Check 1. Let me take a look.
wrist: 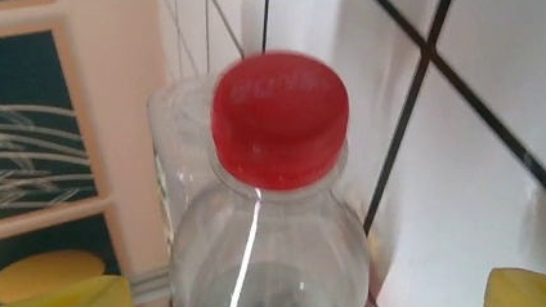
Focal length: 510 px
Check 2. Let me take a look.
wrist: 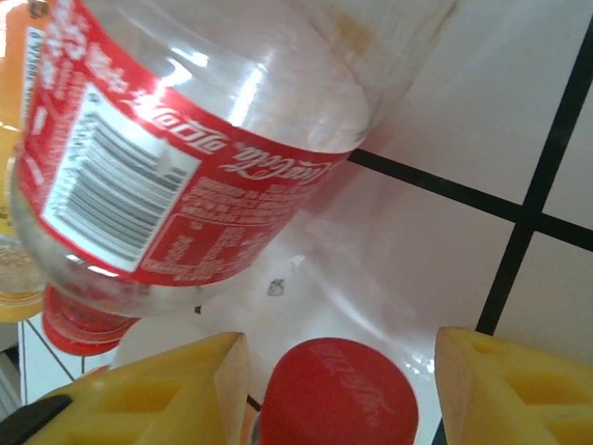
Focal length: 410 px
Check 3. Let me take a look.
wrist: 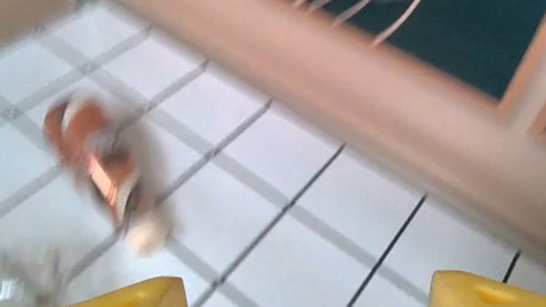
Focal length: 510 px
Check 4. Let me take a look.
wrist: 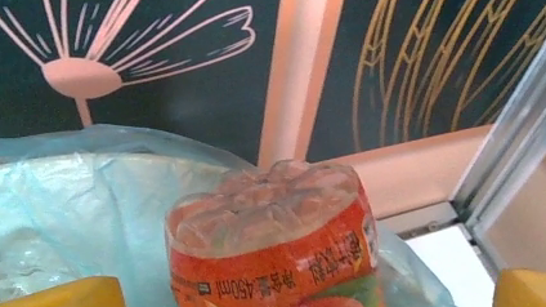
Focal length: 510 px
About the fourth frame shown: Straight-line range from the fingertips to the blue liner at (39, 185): 5.5 in.
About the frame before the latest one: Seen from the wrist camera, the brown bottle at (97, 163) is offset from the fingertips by 7.0 in to the left.
